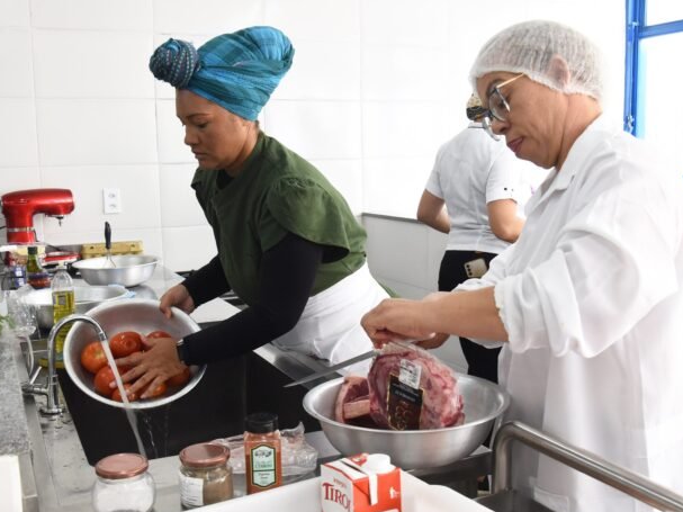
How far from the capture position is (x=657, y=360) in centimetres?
115

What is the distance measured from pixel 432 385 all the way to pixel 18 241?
2.31 meters

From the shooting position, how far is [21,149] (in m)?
3.07

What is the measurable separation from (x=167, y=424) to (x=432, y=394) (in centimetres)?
87

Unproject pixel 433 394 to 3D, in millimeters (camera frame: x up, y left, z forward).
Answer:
(-198, -132, 1081)

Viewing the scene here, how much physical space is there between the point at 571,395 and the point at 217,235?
3.13 ft

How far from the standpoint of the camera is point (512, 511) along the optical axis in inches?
40.9

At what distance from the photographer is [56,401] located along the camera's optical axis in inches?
56.6

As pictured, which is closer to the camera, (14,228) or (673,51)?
(14,228)

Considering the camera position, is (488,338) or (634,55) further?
(634,55)

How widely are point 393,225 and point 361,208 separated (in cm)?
28

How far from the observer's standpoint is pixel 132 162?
3285 millimetres

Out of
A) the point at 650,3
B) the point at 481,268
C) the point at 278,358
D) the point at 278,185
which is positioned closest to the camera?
the point at 278,185

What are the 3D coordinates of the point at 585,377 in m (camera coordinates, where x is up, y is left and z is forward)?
(-0.19, -0.38, 1.19)

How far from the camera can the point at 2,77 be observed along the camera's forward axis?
3.01 meters

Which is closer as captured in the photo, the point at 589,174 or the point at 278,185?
the point at 589,174

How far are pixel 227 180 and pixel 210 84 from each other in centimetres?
27

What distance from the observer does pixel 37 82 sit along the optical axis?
307 centimetres

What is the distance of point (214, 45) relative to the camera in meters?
1.56

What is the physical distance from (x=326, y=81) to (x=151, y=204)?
40.6 inches

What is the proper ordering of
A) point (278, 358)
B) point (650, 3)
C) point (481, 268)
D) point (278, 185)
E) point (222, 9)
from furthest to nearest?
point (650, 3) → point (222, 9) → point (481, 268) → point (278, 358) → point (278, 185)

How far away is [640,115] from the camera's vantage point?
467 centimetres

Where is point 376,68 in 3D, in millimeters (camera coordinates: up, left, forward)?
(939, -174, 3783)
